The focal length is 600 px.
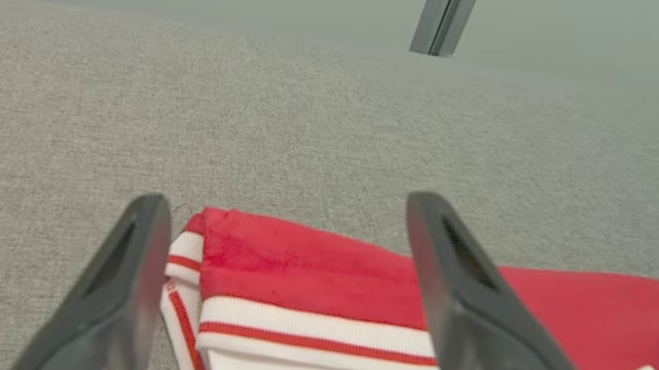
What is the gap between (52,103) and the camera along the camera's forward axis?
0.292 metres

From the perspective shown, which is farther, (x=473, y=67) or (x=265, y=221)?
(x=473, y=67)

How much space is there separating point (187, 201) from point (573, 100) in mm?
321

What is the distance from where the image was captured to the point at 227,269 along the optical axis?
0.199 m

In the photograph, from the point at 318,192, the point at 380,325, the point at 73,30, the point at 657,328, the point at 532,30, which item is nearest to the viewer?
the point at 380,325

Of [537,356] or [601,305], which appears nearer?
[537,356]

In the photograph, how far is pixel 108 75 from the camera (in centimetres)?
32.7

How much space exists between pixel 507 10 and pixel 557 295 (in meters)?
0.621

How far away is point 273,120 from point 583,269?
0.556ft

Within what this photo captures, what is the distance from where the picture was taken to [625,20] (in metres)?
0.808

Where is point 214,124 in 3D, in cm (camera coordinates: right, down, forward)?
(-5.9, -3.2, 30.5)

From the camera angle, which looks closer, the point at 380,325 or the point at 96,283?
the point at 96,283

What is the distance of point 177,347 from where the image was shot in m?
0.198

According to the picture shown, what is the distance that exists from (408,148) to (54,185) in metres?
0.180

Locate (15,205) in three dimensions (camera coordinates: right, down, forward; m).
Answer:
(-0.124, 0.008, 0.230)

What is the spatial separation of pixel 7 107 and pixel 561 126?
33.2 centimetres

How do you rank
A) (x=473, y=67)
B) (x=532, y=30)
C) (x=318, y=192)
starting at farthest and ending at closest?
1. (x=532, y=30)
2. (x=473, y=67)
3. (x=318, y=192)

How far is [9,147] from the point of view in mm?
257

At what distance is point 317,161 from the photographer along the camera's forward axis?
0.299m

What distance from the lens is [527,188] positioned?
1.052 feet

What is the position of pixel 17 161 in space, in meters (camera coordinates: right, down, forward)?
(-0.134, -0.010, 0.251)

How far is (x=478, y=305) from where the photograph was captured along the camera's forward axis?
8.0 centimetres

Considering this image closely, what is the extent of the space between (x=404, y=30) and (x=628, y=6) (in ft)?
0.995
